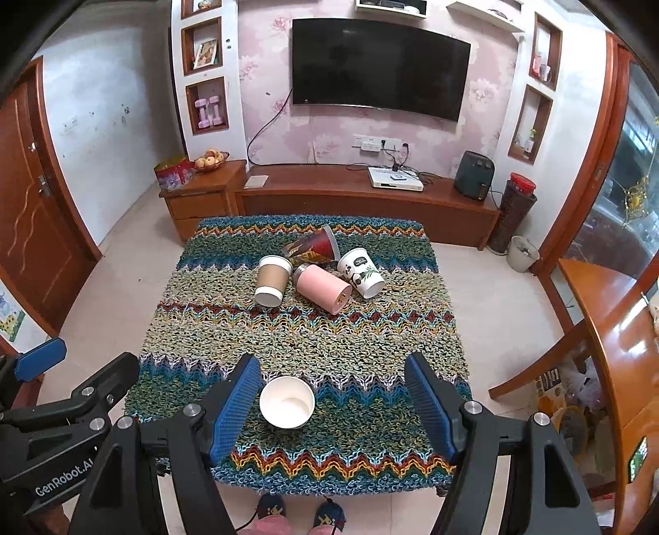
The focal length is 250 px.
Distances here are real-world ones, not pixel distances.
| Euclidean the spot at 523,264–the spot at 150,290 | 2.58 metres |
| camera depth of the spot at 342,172 | 1.55 metres |
| front-most of the spot at 150,290, the spot at 388,307 | the spot at 388,307 |
